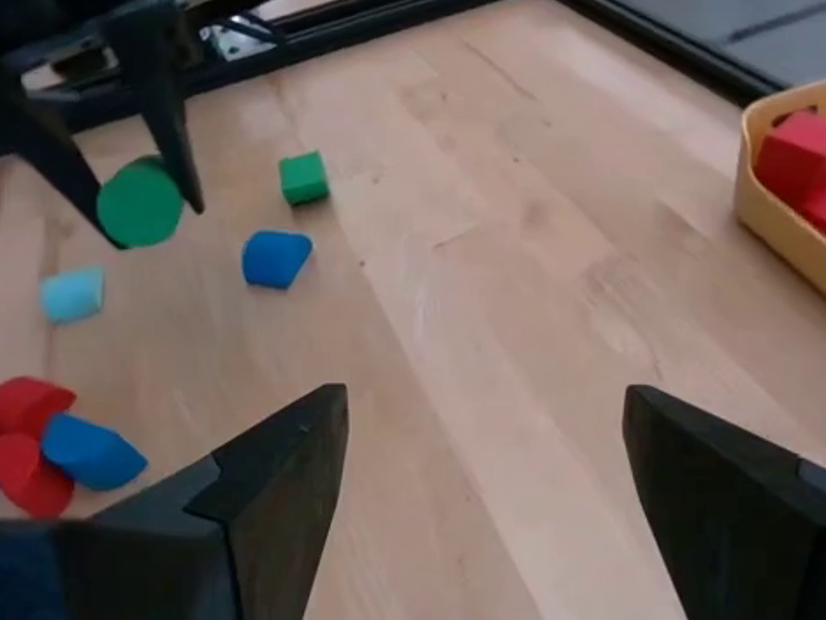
A person faces the camera. To push the plain wood block near (805, 143) toward the green cube near (301, 169), which way should they slide it, their right or left?
Right
Sweeping sideways from the photo's centre, which direction gets you to the edge without ever passing the plain wood block near (805, 143), right or left?
Left
